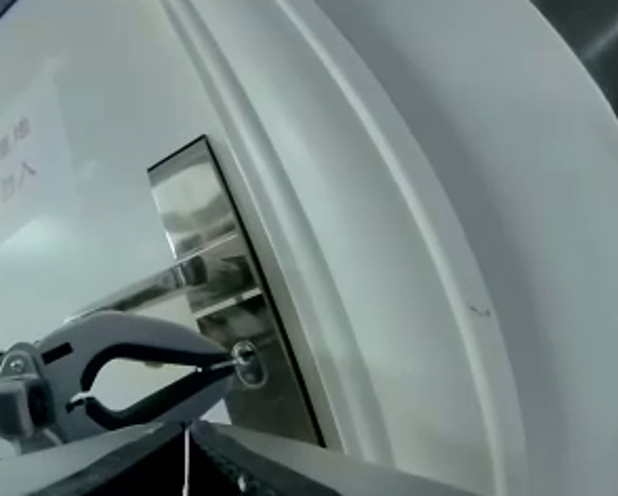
measured depth of the plate located at 223,259 - 10 inches
